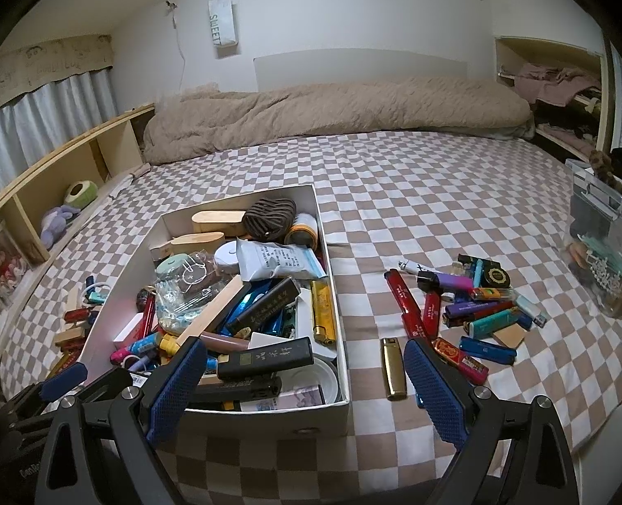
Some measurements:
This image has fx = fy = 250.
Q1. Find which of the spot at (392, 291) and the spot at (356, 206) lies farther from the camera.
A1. spot at (356, 206)

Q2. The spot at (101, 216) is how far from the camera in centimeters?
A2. 65.2

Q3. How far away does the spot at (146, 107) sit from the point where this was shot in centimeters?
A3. 94.9

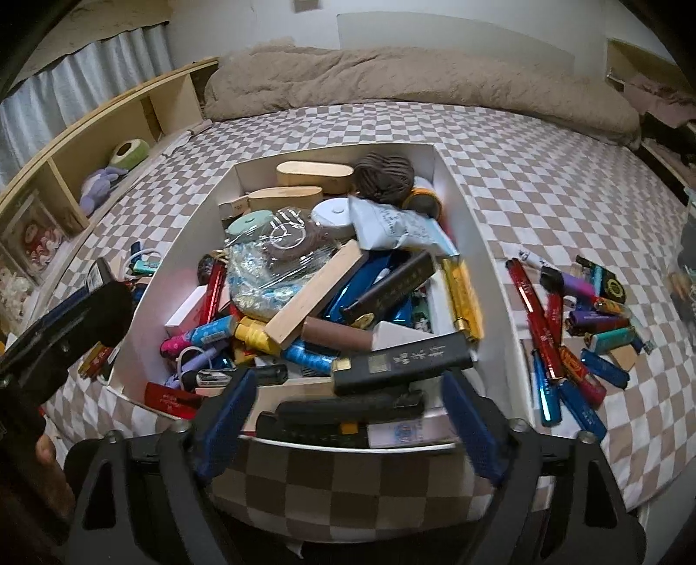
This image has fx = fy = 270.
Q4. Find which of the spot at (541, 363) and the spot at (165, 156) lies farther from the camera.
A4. spot at (165, 156)

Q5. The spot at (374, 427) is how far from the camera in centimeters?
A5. 13.2

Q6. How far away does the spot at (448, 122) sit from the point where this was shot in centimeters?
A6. 60.7

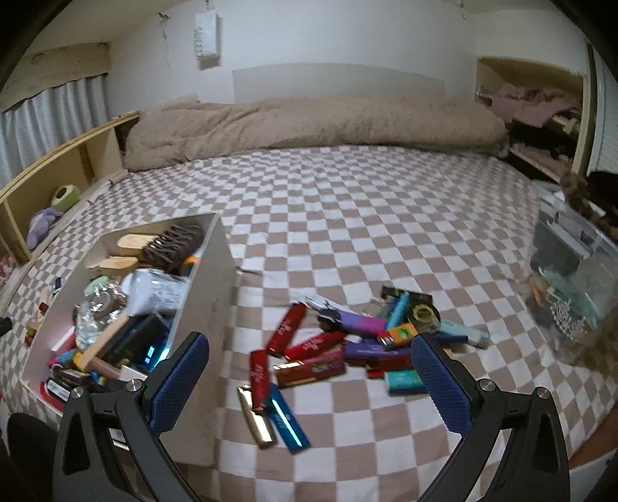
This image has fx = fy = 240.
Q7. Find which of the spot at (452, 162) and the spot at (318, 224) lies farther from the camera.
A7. spot at (452, 162)

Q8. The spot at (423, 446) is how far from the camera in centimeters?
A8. 17.0

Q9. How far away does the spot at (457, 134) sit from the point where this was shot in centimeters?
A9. 77.6

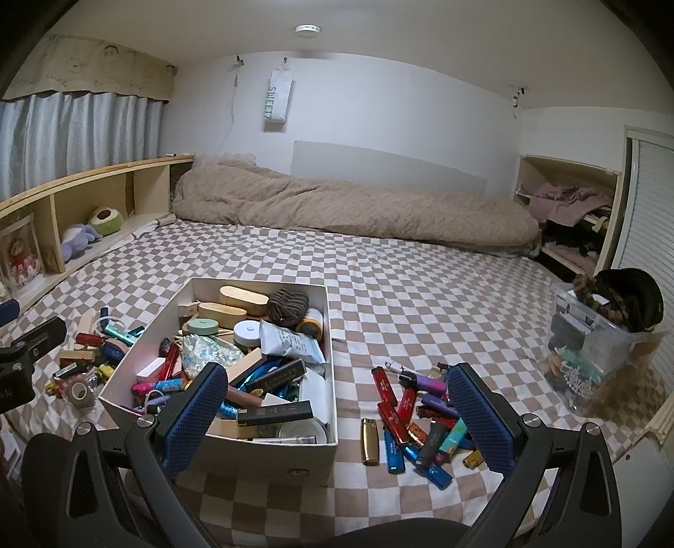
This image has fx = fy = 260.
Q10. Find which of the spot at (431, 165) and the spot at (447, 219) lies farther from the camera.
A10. spot at (431, 165)

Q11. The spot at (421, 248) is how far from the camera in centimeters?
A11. 107.8

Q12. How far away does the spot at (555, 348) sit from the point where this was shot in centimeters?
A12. 42.2

